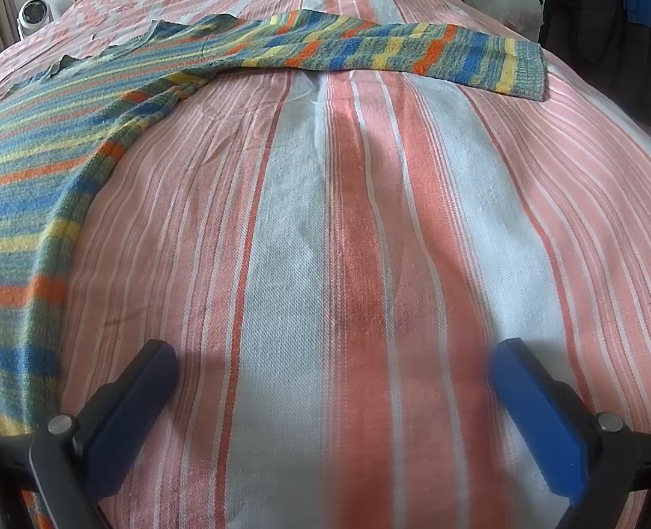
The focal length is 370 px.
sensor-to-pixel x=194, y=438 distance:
0.09m
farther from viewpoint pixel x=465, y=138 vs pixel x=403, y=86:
pixel x=403, y=86
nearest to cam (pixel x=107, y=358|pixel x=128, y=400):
pixel x=128, y=400
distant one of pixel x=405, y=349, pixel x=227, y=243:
pixel x=227, y=243
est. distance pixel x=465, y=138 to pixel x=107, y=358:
0.17m
